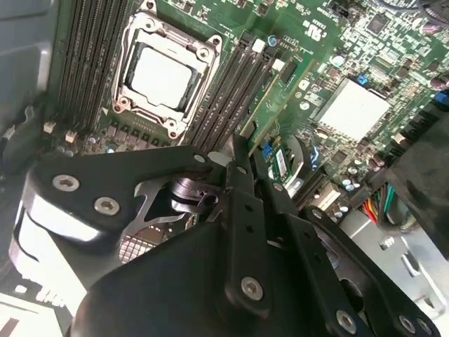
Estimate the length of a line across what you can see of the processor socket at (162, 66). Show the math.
True size ≈ 8.3 cm
Edges: (140, 115), (180, 30)
Size in the image = √((180 − 140)² + (115 − 30)²) = 94 px
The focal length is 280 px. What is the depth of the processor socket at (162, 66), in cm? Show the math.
Distance = focal length × true size / size in the image = 280 × 8.3 / 94 = 24.7 cm
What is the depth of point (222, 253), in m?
0.08
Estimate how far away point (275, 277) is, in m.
0.08
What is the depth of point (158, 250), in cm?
7.3
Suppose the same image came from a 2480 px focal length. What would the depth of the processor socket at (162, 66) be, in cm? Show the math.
Distance = focal length × true size / size in the image = 2480 × 8.3 / 94 = 219.0 cm
